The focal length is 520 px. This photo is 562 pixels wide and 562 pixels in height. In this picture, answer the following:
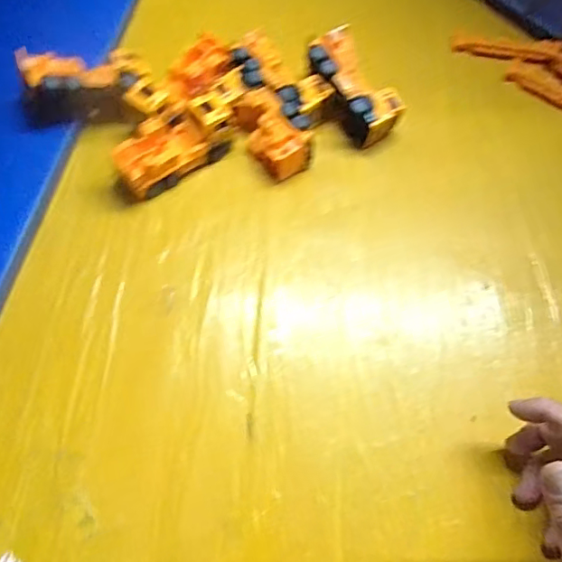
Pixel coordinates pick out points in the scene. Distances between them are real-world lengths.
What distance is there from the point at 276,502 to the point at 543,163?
1.225ft

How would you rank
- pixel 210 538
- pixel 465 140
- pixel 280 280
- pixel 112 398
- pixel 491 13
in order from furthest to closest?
pixel 491 13 → pixel 465 140 → pixel 280 280 → pixel 112 398 → pixel 210 538

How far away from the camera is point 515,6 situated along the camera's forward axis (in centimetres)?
53.0

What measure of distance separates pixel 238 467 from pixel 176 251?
0.566 feet

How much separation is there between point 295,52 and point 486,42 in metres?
0.189

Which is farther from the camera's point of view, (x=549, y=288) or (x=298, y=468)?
(x=549, y=288)

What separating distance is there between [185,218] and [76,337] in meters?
0.127

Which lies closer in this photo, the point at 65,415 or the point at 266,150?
the point at 65,415

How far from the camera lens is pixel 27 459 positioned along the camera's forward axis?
13.83 inches

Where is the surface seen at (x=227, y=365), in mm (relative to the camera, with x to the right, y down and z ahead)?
(-39, 61, 381)

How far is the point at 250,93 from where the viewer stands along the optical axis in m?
0.449

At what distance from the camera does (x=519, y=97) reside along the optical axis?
1.649 feet

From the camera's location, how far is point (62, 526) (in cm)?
33.4

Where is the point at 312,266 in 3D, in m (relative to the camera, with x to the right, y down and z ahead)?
(0.025, -0.011, 0.416)

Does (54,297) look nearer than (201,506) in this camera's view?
No

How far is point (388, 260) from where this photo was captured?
42.2 cm

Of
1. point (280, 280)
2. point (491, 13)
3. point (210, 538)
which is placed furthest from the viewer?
point (491, 13)

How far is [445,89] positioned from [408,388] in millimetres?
300

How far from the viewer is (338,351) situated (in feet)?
1.268

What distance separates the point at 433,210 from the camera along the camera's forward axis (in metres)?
0.448

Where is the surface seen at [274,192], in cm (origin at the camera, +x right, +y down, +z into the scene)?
(-0.6, -7.5, 44.4)

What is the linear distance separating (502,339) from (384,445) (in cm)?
12.5

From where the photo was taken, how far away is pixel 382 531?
339 millimetres
